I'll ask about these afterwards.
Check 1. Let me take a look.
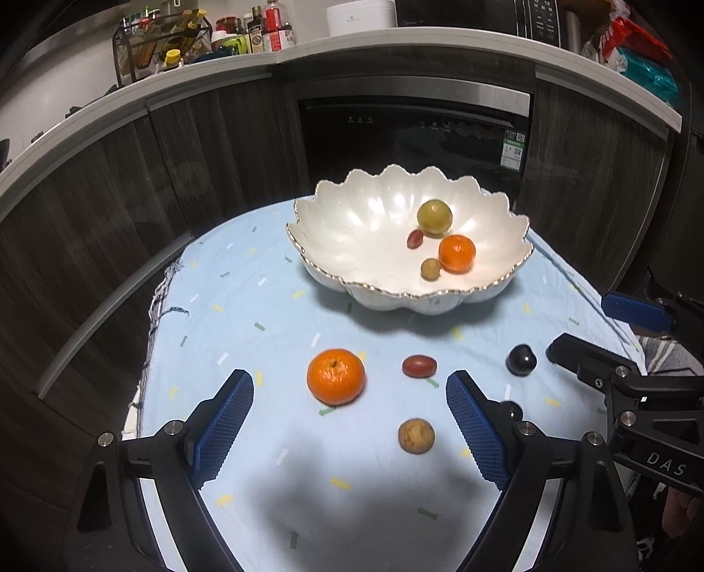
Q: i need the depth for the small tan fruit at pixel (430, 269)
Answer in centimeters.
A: I'd estimate 28.1 cm.
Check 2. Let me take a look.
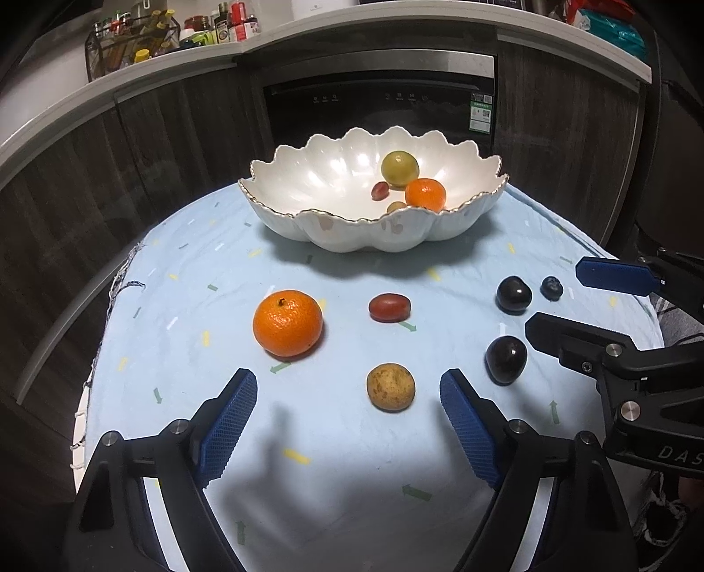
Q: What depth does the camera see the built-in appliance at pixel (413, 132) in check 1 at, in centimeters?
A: The depth is 51.3 cm.
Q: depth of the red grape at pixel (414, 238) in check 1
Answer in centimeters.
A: It's 32.7 cm away.
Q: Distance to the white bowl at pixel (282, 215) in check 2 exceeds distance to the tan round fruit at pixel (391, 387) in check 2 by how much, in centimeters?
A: Roughly 6.2 cm farther from the camera.
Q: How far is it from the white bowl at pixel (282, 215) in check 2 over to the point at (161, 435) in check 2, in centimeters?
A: My estimate is 17.0 cm.
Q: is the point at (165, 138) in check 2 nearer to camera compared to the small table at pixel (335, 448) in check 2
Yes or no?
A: no
